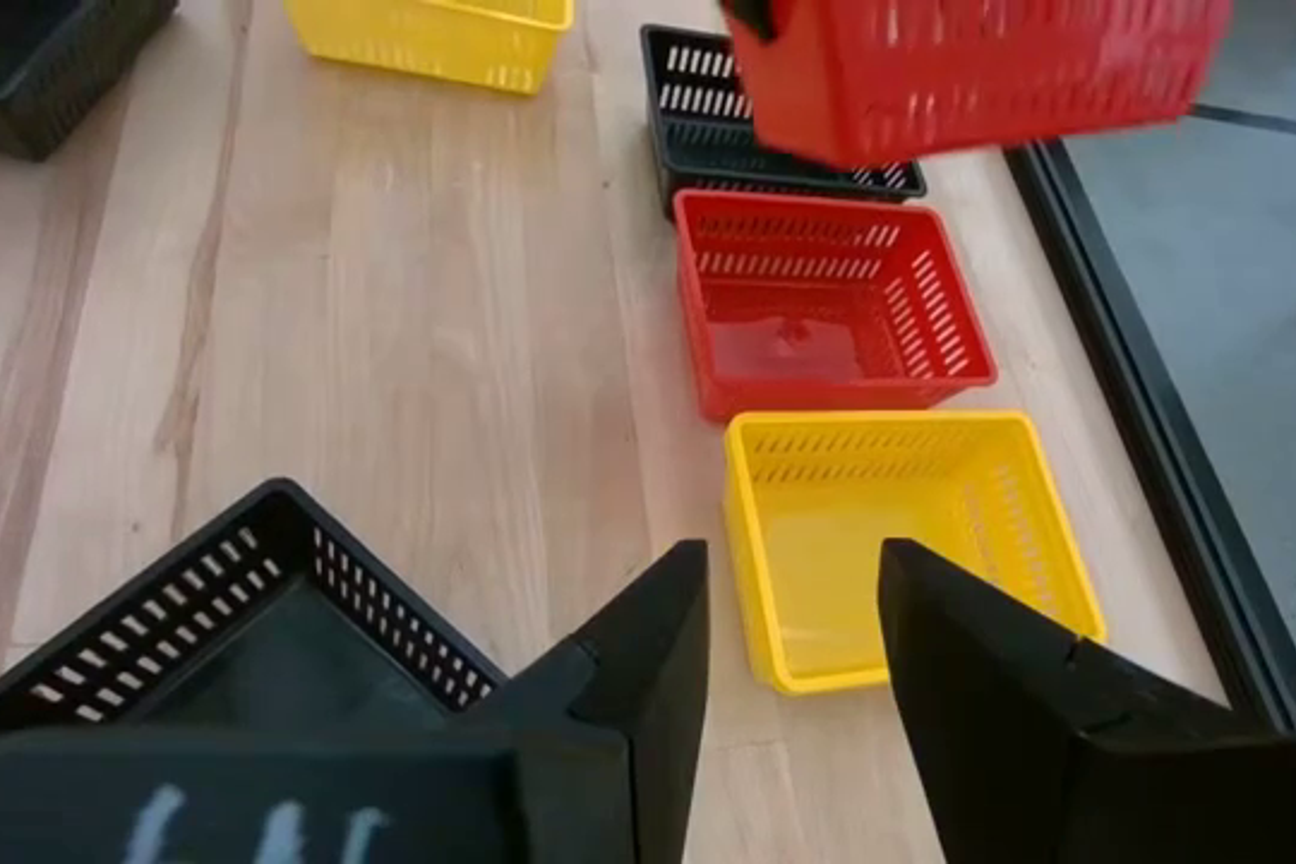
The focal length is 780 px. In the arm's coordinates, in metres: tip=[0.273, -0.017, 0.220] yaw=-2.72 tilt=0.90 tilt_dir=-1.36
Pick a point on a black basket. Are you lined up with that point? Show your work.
Black basket: pixel (39, 51)
Spot straight below the gripper: (592, 761)
Offset right in the image ~ -0.258 m
Offset up in the image ~ 0.256 m
Image right, in the arm's axes = (cos(yaw), sin(yaw)) = (cos(-2.72), sin(-2.72)) = (-0.912, -0.409)
Image up, in the arm's axes = (-sin(yaw), cos(yaw)) = (0.409, -0.912)
Move = offset right * image right + offset up * image up = -0.258 * (-0.912, -0.409) + 0.256 * (0.409, -0.912) = (0.340, -0.128) m
Target = tip + move = (0.273, -0.017) + (0.340, -0.128) = (0.613, -0.145) m
Distance to move = sqrt(0.340**2 + (-0.128)**2) = 0.363 m
Lined up (within 0.02 m)? 0.363 >= 0.02, so no
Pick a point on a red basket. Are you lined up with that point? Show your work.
Red basket: pixel (884, 80)
Spot straight below the gripper: (592, 761)
Offset right in the image ~ 0.045 m
Offset up in the image ~ 0.159 m
Image right, in the arm's axes = (cos(yaw), sin(yaw)) = (cos(-2.72), sin(-2.72)) = (-0.912, -0.409)
Image up, in the arm's axes = (-sin(yaw), cos(yaw)) = (0.409, -0.912)
Move = offset right * image right + offset up * image up = 0.045 * (-0.912, -0.409) + 0.159 * (0.409, -0.912) = (0.024, -0.163) m
Target = tip + move = (0.273, -0.017) + (0.024, -0.163) = (0.297, -0.180) m
Distance to move = sqrt(0.024**2 + (-0.163)**2) = 0.165 m
Lined up (within 0.02 m)? 0.165 >= 0.02, so no
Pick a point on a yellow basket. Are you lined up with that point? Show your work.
Yellow basket: pixel (478, 44)
Spot straight below the gripper: (592, 761)
Offset right in the image ~ -0.096 m
Offset up in the image ~ 0.346 m
Image right, in the arm's axes = (cos(yaw), sin(yaw)) = (cos(-2.72), sin(-2.72)) = (-0.912, -0.409)
Image up, in the arm's axes = (-sin(yaw), cos(yaw)) = (0.409, -0.912)
Move = offset right * image right + offset up * image up = -0.096 * (-0.912, -0.409) + 0.346 * (0.409, -0.912) = (0.229, -0.276) m
Target = tip + move = (0.273, -0.017) + (0.229, -0.276) = (0.502, -0.293) m
Distance to move = sqrt(0.229**2 + (-0.276)**2) = 0.359 m
Lined up (within 0.02 m)? 0.359 >= 0.02, so no
